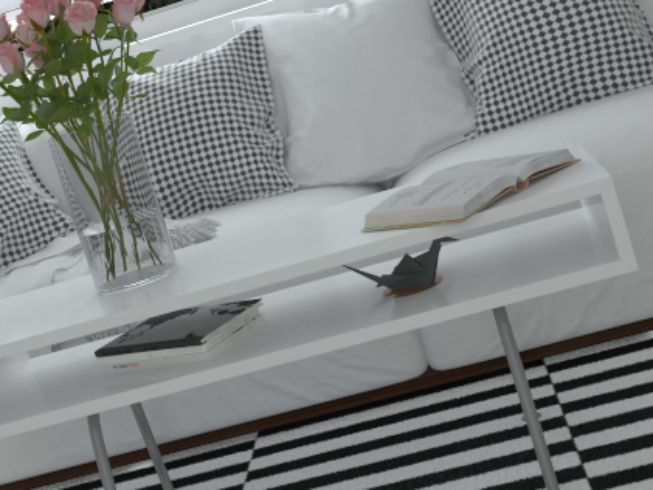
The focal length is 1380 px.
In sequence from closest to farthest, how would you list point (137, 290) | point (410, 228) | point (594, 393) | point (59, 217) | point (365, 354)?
point (410, 228)
point (137, 290)
point (594, 393)
point (365, 354)
point (59, 217)

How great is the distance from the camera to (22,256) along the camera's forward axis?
3.46 meters

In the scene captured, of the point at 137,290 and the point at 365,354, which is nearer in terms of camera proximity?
the point at 137,290

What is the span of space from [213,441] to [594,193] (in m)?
1.24

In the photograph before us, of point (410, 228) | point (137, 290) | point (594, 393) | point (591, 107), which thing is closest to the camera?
point (410, 228)

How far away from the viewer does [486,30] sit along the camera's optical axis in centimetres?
345

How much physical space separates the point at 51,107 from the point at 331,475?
0.94 m

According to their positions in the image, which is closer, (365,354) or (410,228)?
(410,228)

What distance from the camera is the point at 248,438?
10.4 feet

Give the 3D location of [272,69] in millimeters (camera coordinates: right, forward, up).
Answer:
(-142, 3624, 465)

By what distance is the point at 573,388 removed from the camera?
2.91 meters

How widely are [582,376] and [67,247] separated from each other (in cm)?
125

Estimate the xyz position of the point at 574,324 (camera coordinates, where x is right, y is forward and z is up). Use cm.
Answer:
(52, 304, -17)

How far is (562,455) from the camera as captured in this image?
2592 mm

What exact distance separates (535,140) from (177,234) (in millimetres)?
835

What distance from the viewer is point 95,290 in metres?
2.62

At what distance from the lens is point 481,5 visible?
3.48 meters

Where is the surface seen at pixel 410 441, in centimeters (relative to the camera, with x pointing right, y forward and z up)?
(17, 288, -39)

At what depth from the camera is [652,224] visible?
2.98 meters

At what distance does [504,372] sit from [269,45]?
110 centimetres

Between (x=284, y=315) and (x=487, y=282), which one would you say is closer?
(x=487, y=282)

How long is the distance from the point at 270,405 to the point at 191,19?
1491 mm

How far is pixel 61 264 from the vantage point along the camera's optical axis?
322cm
